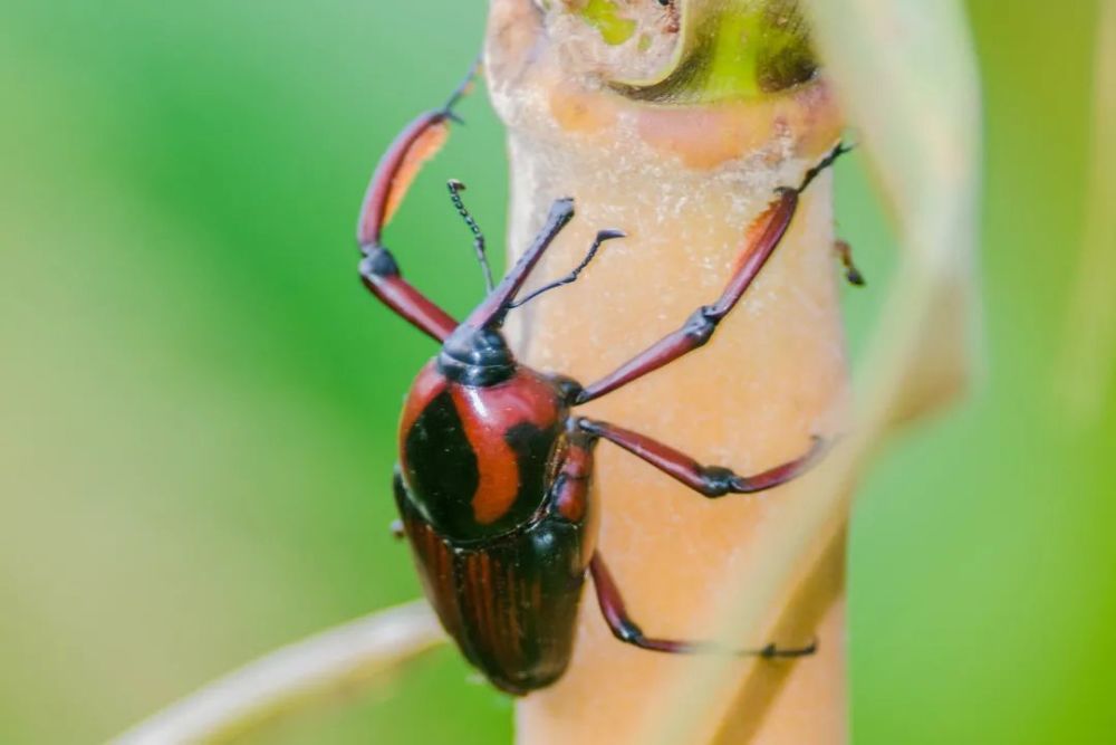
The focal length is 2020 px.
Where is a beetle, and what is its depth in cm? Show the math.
Location: (527, 441)
Edges: (464, 84), (549, 683)
Size in the image = sqrt((549 - 464)^2 + (683 - 84)^2) = 605 px
True size ≈ 4.7 cm
Depth = focal length * true size / size in the image = 2020 * 4.7 / 605 = 15.7 cm
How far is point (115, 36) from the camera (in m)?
0.19
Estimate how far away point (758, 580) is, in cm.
8.1
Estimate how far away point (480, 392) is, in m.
0.15
